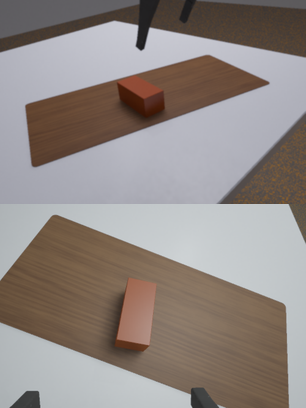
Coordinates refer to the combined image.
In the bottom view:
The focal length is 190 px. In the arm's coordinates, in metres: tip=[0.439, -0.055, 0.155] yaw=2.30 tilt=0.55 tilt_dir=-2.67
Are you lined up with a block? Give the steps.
Block: pixel (136, 316)
Spot straight below the gripper: (106, 393)
Gap right in the picture ≈ 0.040 m
Gap up in the picture ≈ 0.111 m
Picture right, in the arm's axes = (cos(yaw), sin(yaw)) = (cos(2.30), sin(2.30)) = (-0.666, 0.746)
Picture up, in the arm's axes = (-sin(yaw), cos(yaw)) = (-0.746, -0.666)
Move = gap right · picture right + gap up · picture up = 0.040 · (-0.666, 0.746) + 0.111 · (-0.746, -0.666) = (-0.109, -0.044) m
Goal = tip + move = (0.439, -0.055) + (-0.109, -0.044) = (0.330, -0.099) m
Length of the move = √((-0.109)² + (-0.044)²) = 0.118 m
Lined up (within 0.02 m)? 0.118 ≥ 0.02, so no
